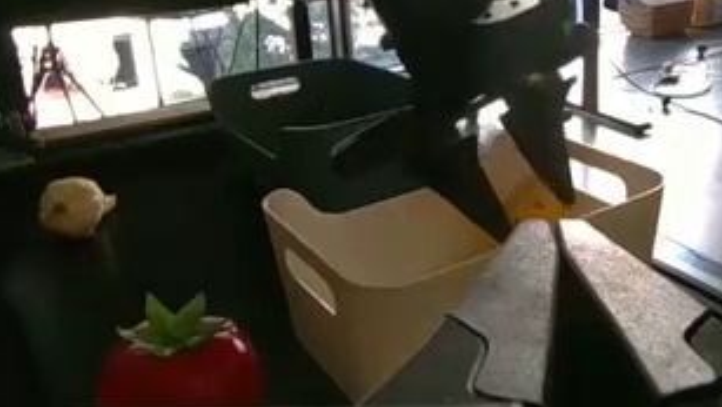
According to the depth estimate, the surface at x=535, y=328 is 7.2 centimetres from the camera.
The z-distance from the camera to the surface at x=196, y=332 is 35.4 centimetres.
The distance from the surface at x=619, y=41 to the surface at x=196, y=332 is 454.7 centimetres.
